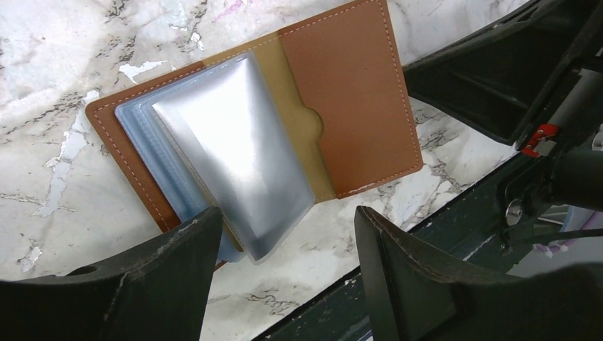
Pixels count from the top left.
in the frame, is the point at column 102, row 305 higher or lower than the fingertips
lower
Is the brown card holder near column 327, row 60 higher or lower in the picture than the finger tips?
higher
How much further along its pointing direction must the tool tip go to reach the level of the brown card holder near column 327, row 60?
70 millimetres
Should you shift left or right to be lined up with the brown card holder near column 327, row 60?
right
